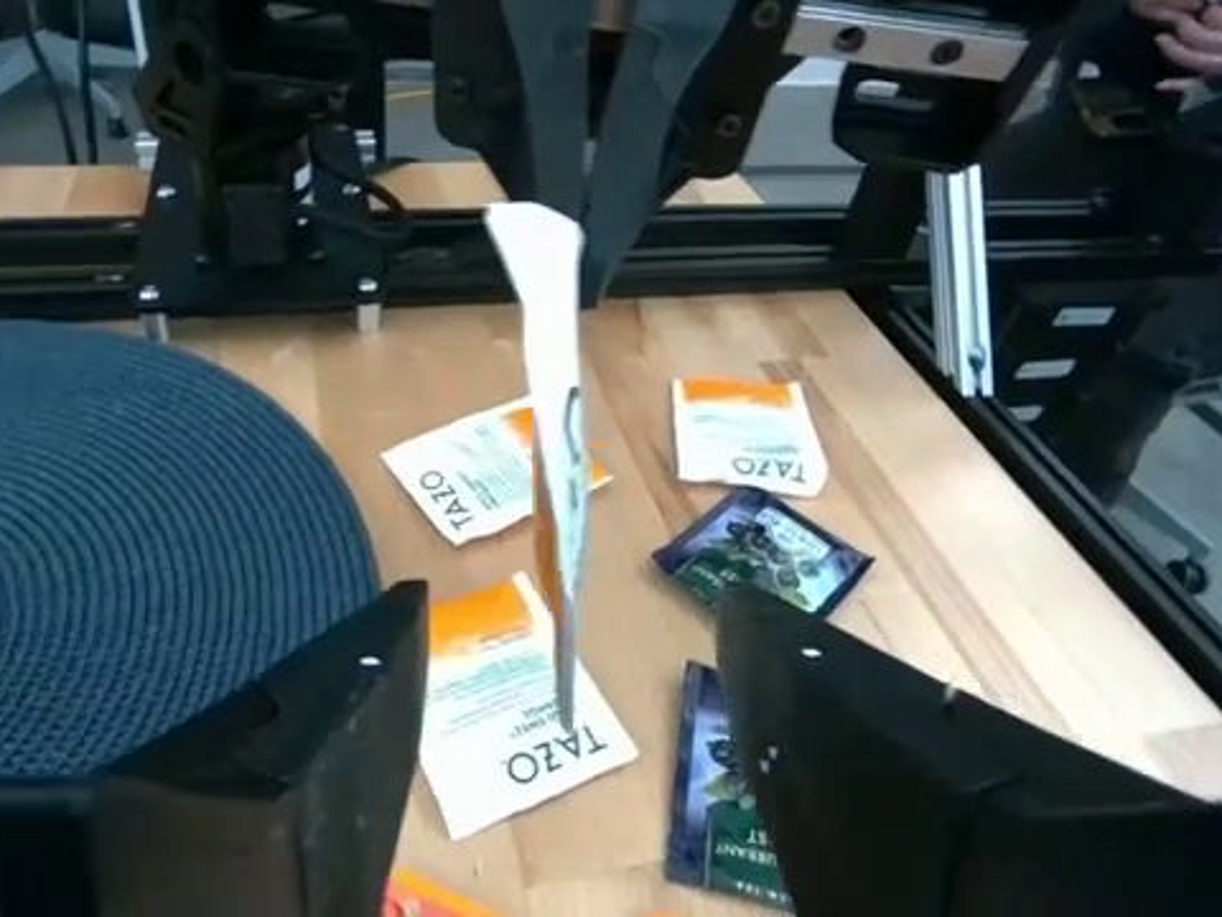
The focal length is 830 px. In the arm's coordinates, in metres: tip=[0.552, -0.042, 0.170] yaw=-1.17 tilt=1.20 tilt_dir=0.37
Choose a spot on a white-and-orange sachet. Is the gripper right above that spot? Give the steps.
White-and-orange sachet: pixel (556, 434)
Spot straight below the gripper: below the picture
Gap right in the picture ≈ -0.004 m
Gap up in the picture ≈ 0.014 m
Picture right, in the arm's axes = (cos(yaw), sin(yaw)) = (cos(-1.17), sin(-1.17)) = (0.390, -0.921)
Picture up, in the arm's axes = (-sin(yaw), cos(yaw)) = (0.921, 0.390)
Move = gap right * picture right + gap up * picture up = -0.004 * (0.390, -0.921) + 0.014 * (0.921, 0.390) = (0.011, 0.009) m
Target = tip + move = (0.552, -0.042) + (0.011, 0.009) = (0.563, -0.033) m
Length of the move = sqrt(0.011^2 + 0.009^2) = 0.014 m
Lined up (within 0.02 m)? 0.014 < 0.02, so yes
